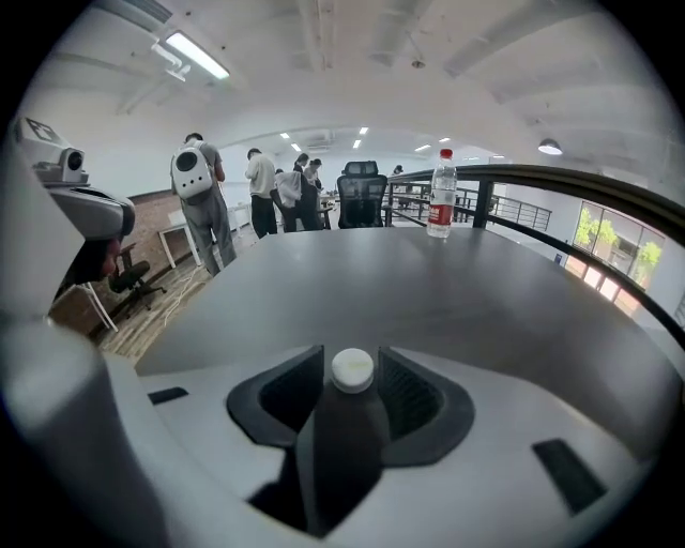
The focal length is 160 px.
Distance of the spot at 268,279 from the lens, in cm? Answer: Roughly 23.6 centimeters from the viewpoint.
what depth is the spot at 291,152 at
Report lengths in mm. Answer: 5395 millimeters or so.
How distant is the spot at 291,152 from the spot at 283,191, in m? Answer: Roughly 5.765 meters in a straight line.
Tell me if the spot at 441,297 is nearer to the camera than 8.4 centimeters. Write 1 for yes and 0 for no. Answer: 0
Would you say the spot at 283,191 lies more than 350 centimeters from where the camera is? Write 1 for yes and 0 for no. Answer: 0
